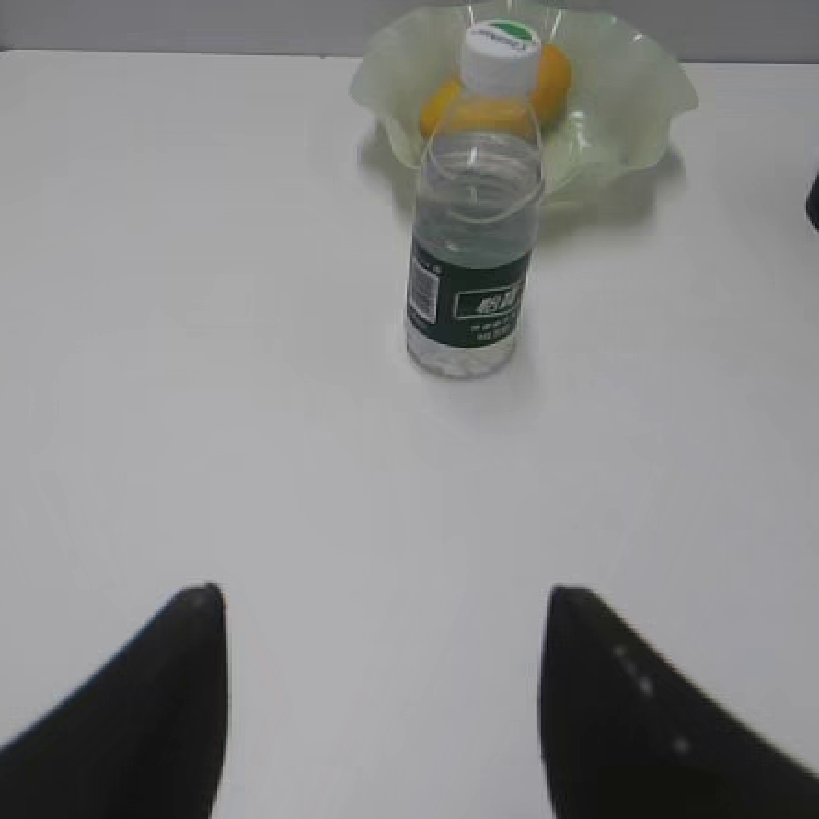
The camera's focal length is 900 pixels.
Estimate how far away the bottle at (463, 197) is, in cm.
40.6
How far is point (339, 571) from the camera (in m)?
0.398
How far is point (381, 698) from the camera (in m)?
0.360
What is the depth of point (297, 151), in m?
0.611
